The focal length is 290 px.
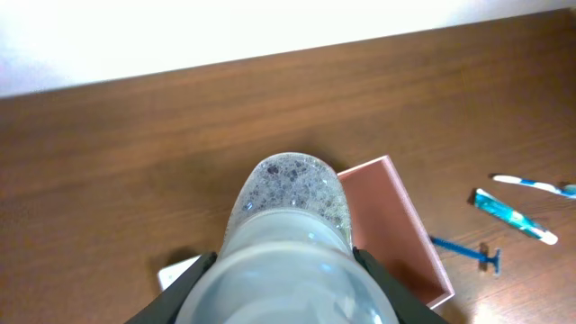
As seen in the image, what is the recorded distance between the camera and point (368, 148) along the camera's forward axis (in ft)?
1.65

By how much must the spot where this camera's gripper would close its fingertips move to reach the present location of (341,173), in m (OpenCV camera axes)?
(0.070, -0.020, 0.287)

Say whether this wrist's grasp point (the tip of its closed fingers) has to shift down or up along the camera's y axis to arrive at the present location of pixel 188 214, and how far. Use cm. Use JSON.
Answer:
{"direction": "down", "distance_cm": 4.1}

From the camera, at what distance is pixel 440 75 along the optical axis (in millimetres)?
579

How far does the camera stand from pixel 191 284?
7.1 cm

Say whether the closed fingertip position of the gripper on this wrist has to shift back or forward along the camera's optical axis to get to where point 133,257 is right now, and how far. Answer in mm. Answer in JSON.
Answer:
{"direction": "forward", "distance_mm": 296}

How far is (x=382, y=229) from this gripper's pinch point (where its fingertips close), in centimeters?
40.3

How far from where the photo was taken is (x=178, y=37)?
1.406ft

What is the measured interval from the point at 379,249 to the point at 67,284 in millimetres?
431

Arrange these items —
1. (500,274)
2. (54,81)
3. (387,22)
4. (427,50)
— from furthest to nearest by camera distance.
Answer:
(427,50) → (387,22) → (500,274) → (54,81)

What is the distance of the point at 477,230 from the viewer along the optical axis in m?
0.49

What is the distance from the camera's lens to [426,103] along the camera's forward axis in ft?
1.81

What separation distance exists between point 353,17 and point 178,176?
1.288 feet

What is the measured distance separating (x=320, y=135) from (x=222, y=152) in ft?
0.54

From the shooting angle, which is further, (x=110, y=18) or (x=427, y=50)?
(x=427, y=50)

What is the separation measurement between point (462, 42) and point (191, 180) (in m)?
0.61

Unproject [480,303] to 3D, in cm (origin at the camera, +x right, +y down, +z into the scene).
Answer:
(30.0, 22.1, 45.3)

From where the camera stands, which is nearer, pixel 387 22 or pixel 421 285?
pixel 421 285

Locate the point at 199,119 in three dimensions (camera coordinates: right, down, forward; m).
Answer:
(-0.143, -0.069, 0.466)

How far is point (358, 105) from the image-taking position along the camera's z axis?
526 mm

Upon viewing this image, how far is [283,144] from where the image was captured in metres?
0.48

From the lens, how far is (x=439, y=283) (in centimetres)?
36.9

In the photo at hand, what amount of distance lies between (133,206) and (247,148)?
0.18 metres

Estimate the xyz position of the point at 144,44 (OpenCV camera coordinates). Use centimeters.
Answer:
(-21.0, -17.1, 42.0)

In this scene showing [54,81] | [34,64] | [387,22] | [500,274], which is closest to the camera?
[34,64]

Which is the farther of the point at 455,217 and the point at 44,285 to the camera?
the point at 455,217

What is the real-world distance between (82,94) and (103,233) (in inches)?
8.65
